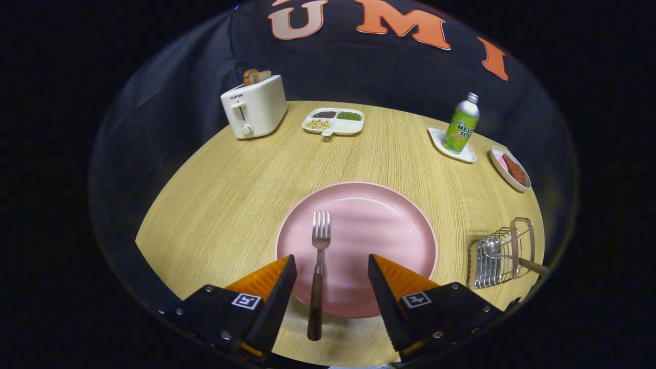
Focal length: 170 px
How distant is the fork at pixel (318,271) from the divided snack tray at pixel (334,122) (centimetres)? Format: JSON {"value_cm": 39}
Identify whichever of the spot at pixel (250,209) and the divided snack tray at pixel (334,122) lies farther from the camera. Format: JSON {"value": "divided snack tray at pixel (334,122)"}
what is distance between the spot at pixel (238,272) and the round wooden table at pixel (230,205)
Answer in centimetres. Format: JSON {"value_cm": 13}
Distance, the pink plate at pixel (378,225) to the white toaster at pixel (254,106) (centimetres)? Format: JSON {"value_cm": 37}
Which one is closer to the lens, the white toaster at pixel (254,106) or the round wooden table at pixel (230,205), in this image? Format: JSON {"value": "round wooden table"}
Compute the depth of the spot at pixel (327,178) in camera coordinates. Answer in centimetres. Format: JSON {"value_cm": 29}
